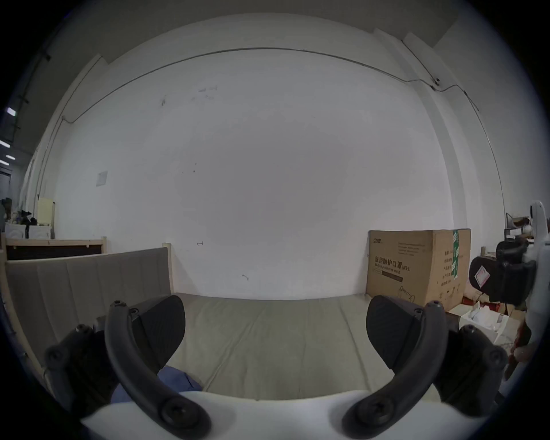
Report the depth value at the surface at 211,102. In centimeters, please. 116.8cm.
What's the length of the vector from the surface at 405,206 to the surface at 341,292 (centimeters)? 93.5cm.
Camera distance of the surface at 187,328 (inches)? 23.5in.
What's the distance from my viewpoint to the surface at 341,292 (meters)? 1.087m.
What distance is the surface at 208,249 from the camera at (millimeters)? 1086mm.
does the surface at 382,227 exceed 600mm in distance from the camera Yep.
